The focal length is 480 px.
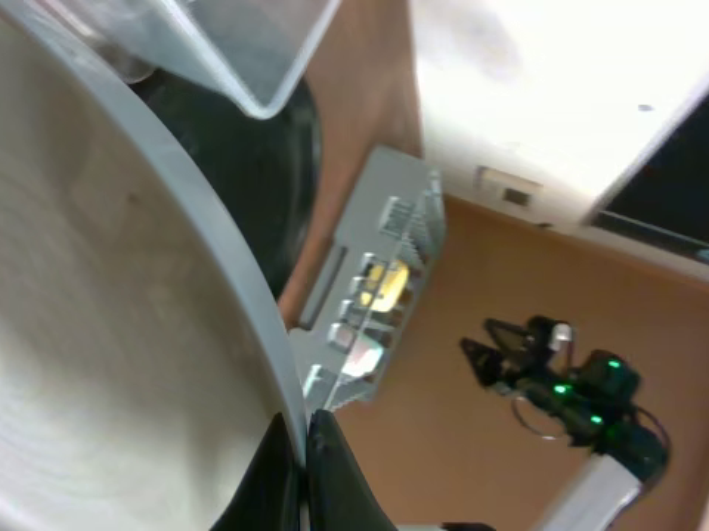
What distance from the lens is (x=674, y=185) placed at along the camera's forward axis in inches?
33.03

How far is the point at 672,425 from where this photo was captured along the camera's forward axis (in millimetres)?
1053

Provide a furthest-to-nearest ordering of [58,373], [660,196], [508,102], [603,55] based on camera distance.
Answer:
[660,196] > [508,102] > [603,55] > [58,373]

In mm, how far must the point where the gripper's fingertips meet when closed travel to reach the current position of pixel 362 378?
931

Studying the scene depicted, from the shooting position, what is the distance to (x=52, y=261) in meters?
0.113

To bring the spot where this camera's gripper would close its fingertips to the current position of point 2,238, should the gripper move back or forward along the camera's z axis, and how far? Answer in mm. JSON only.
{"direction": "forward", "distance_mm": 20}

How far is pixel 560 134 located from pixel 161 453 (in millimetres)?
832

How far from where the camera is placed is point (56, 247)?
11.0cm

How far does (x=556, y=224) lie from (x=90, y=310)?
1166 mm

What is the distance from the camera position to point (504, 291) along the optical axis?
3.803ft

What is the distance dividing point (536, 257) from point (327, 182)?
70.4 cm

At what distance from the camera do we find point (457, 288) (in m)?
1.177

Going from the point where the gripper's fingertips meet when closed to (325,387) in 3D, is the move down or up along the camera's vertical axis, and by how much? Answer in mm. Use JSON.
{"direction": "down", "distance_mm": 151}

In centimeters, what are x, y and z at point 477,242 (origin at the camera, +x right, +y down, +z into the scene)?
(29.4, -5.5, 119.2)

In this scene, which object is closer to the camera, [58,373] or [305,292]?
[58,373]

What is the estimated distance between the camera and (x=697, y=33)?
547 millimetres

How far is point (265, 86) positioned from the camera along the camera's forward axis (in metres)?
0.255

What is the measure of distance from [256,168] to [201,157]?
9.0 centimetres

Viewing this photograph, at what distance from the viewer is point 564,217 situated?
1.100 metres

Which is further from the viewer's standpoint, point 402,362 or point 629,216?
point 402,362

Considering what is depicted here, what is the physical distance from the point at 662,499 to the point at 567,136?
30.28 inches

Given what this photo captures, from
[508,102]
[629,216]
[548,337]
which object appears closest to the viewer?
[548,337]

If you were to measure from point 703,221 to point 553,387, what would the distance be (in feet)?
1.540

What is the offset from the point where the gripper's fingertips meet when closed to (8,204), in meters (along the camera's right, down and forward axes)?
(-0.074, -0.049, 0.014)

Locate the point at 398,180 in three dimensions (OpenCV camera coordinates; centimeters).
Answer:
(6.5, -13.1, 75.3)

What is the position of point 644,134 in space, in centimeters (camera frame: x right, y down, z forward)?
(41.9, -19.0, 73.5)
